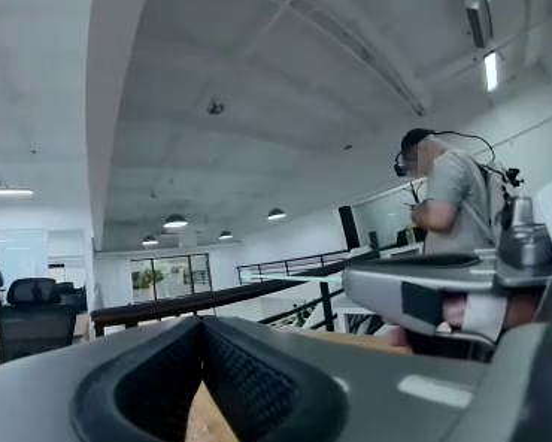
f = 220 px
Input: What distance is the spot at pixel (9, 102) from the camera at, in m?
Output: Around 1.426 meters.
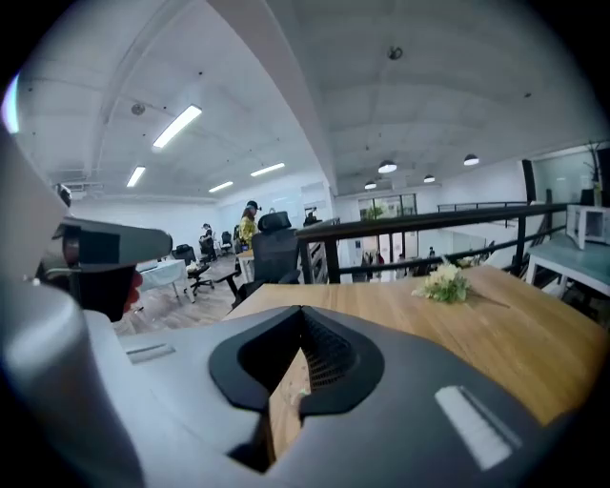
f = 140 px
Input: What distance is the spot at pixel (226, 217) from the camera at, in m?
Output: Around 6.150 meters.
